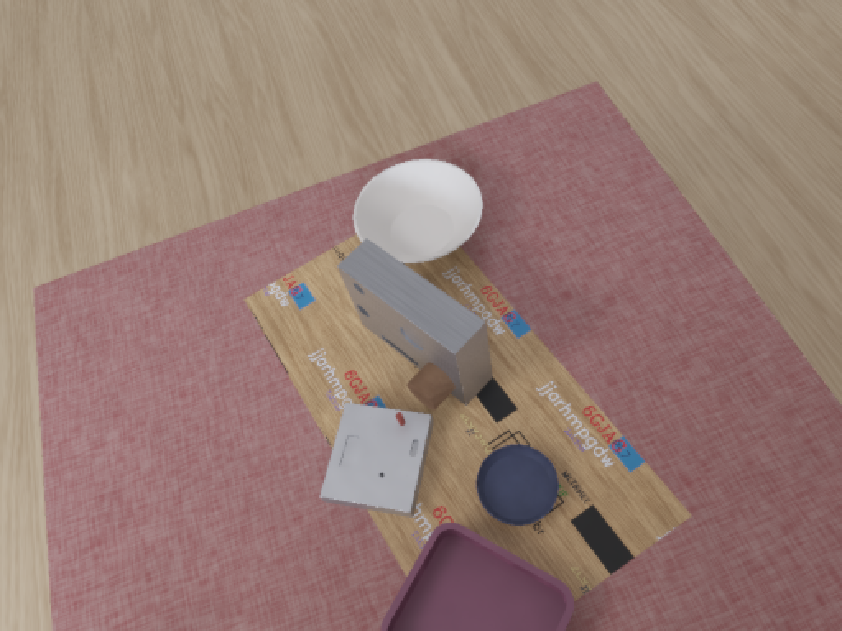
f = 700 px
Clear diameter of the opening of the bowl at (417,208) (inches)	7.3
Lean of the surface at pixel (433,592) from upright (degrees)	90
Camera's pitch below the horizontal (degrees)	59
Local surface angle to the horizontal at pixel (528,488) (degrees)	0
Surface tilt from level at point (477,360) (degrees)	90
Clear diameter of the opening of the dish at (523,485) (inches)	3.8
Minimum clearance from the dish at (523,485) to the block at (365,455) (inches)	2.8
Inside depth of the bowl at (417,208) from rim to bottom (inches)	2.0
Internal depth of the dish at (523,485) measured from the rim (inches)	0.5
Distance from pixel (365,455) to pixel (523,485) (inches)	7.9
